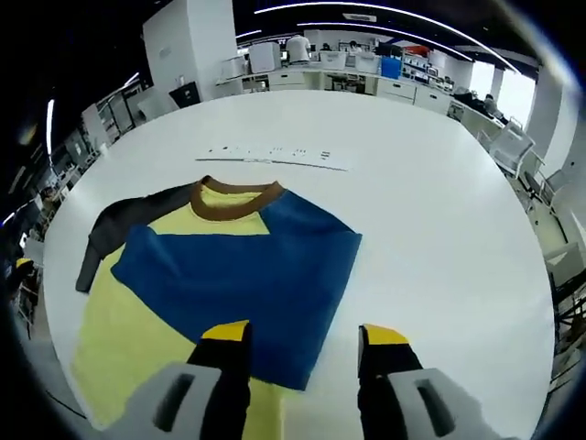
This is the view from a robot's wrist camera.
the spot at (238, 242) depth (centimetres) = 19.3
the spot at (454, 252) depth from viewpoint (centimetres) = 17.2
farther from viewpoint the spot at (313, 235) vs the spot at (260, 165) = spot at (260, 165)
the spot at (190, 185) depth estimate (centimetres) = 26.6
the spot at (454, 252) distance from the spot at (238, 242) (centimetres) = 24.4
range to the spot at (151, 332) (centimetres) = 13.4
